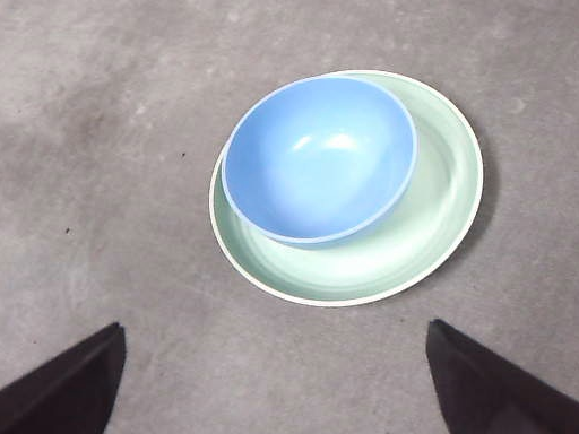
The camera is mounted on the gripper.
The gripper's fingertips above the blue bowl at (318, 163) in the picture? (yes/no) No
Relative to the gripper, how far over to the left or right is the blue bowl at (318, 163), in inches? Right by 1.3 in
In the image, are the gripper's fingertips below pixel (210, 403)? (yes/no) No
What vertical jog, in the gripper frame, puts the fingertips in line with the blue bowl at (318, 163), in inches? Down by 1.5 in
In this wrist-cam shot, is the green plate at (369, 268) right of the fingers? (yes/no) Yes
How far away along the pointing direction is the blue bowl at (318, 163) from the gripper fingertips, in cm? 29.6 cm
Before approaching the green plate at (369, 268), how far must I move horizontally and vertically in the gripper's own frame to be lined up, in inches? Right by 2.6 in, down by 3.6 in
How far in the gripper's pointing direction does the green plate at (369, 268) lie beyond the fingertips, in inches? 8.5 in
